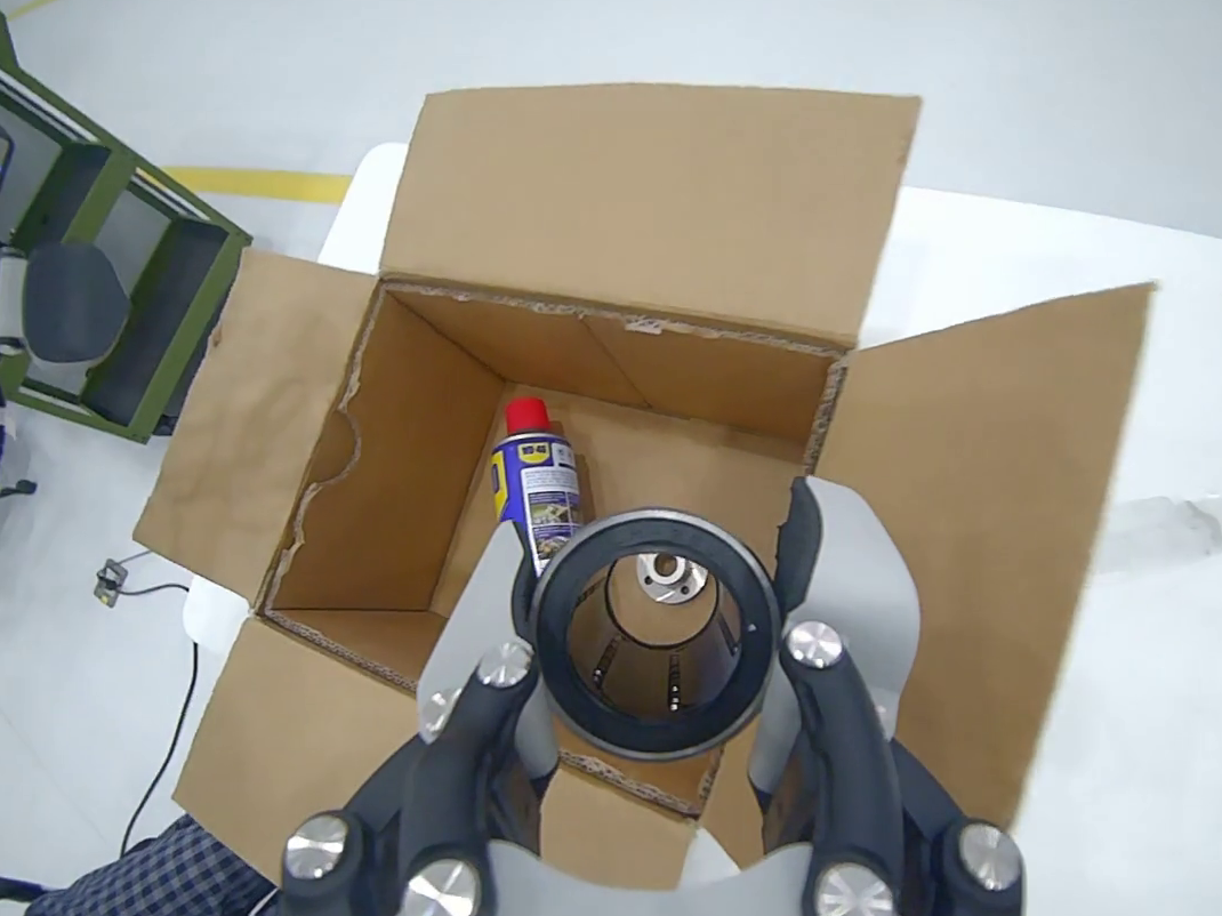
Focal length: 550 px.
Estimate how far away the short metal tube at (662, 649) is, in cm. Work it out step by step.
Actual size ≈ 5.0 cm
Endpoints: (623, 512), (693, 756)
Size in pixels = √((693 − 623)² + (756 − 512)²) = 254 px
Depth = focal length × actual size ÷ size in pixels = 550 × 5.0 ÷ 254 = 10.8 cm
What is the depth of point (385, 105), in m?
1.542
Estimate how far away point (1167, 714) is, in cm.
32.6
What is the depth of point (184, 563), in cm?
34.5
